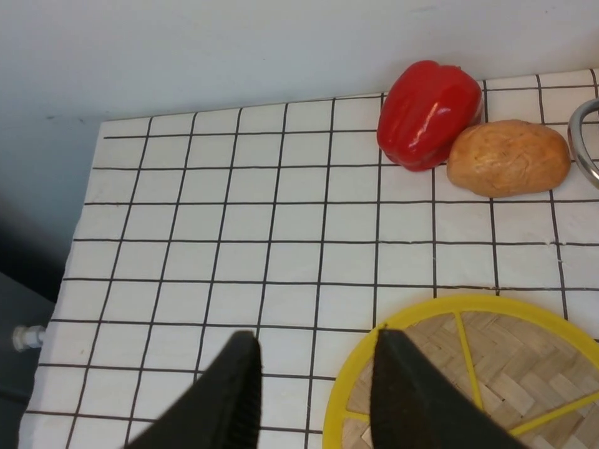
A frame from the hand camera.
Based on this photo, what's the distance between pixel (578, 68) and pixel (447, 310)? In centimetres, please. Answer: 27.6 cm
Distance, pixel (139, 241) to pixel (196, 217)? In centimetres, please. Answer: 5.8 cm
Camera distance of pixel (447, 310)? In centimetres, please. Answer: 42.9 cm
